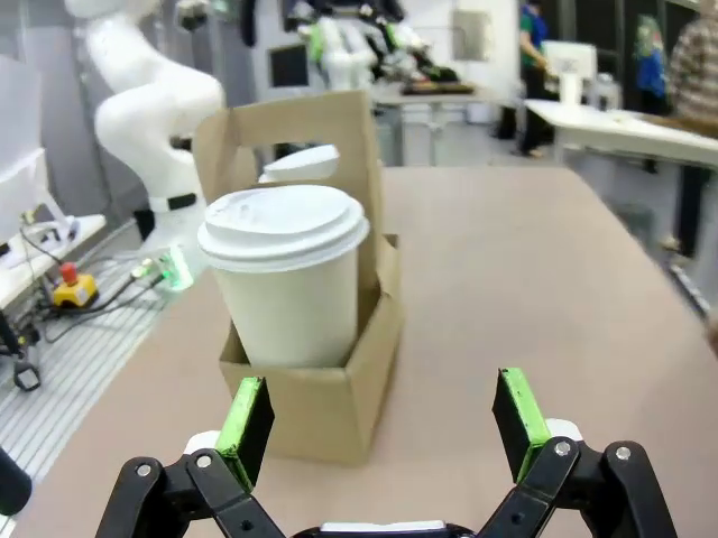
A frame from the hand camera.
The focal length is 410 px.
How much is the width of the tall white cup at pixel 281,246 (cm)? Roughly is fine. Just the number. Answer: 7
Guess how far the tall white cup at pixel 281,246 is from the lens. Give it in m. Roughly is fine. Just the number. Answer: 0.18
